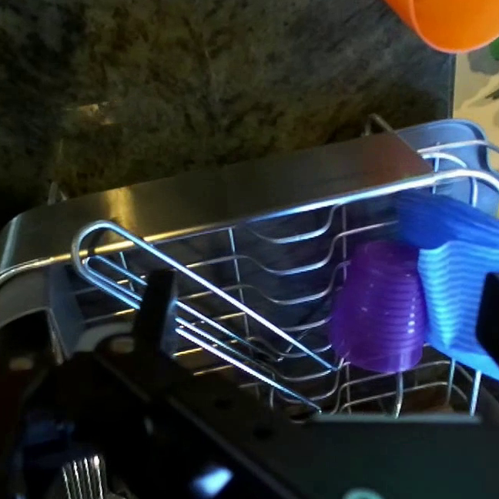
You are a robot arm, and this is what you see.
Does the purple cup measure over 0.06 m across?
Yes.
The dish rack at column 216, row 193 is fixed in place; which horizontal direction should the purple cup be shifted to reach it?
left
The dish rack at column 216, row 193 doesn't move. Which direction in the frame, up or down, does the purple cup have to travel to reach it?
up
